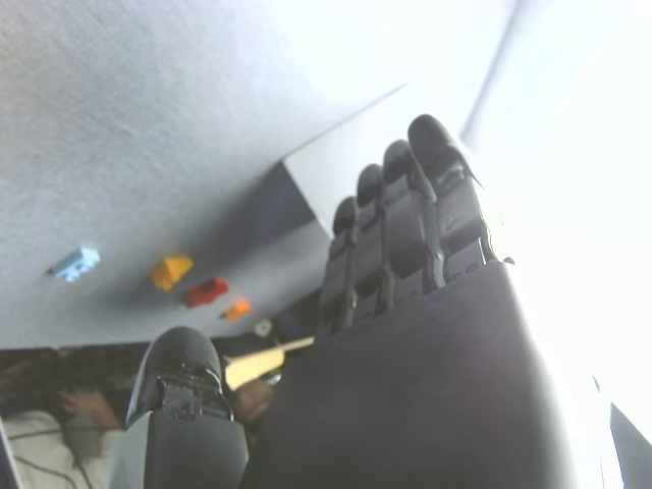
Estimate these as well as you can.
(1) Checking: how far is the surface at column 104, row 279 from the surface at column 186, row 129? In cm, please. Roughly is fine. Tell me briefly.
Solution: roughly 20 cm
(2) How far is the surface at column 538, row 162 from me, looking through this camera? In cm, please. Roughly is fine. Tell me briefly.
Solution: It's about 42 cm away.
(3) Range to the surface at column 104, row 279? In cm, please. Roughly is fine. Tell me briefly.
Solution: Roughly 33 cm.
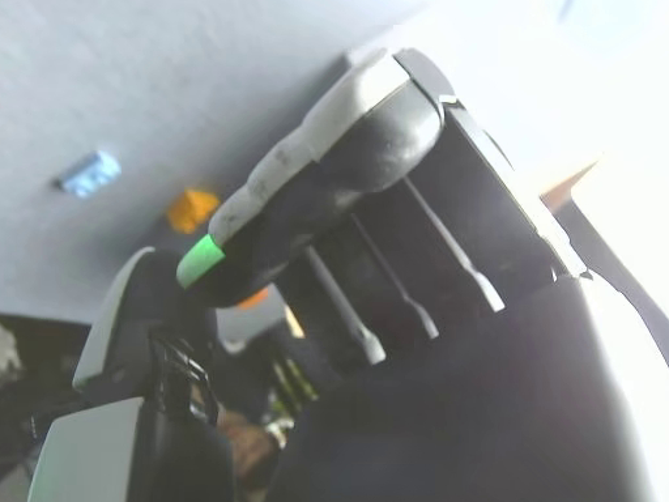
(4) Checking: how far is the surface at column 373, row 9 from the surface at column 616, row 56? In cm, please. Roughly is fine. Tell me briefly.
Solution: roughly 28 cm
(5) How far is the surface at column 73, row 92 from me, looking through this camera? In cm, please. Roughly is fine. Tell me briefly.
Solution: It's about 24 cm away.
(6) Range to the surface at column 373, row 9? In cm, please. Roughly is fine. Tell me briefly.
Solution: Roughly 30 cm.
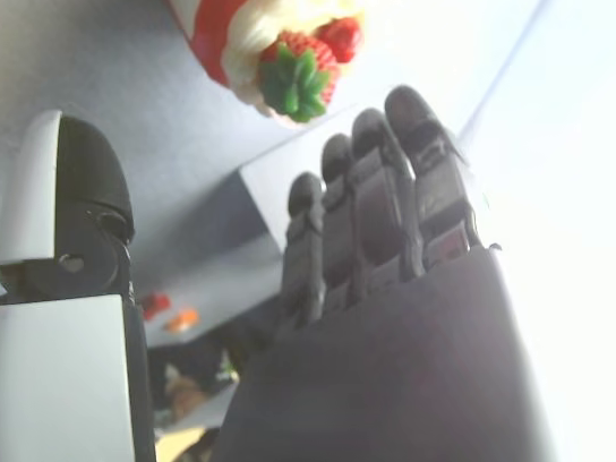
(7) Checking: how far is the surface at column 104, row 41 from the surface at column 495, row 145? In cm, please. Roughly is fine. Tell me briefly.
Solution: roughly 40 cm
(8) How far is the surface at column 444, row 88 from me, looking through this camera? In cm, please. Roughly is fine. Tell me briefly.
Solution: It's about 32 cm away.
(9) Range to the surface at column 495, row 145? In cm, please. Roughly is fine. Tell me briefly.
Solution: Roughly 42 cm.
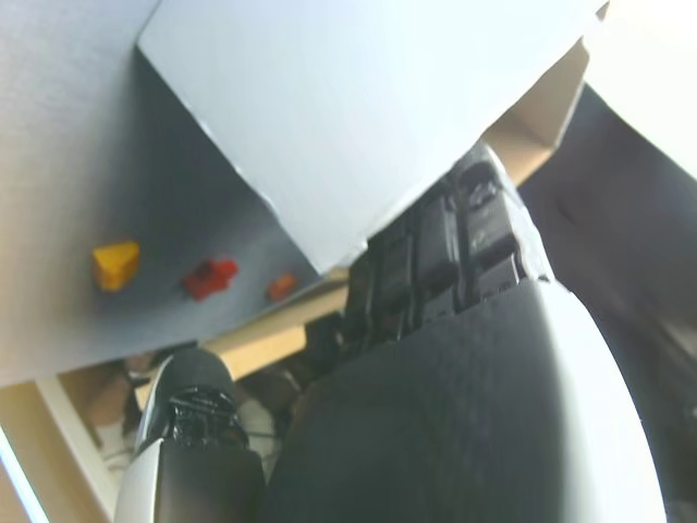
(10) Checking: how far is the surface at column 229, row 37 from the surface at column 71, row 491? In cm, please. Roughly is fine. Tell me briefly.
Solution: roughly 62 cm
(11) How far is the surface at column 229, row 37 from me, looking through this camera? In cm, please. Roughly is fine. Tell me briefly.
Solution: It's about 16 cm away.
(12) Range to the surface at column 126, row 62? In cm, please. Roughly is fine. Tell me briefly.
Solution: Roughly 19 cm.
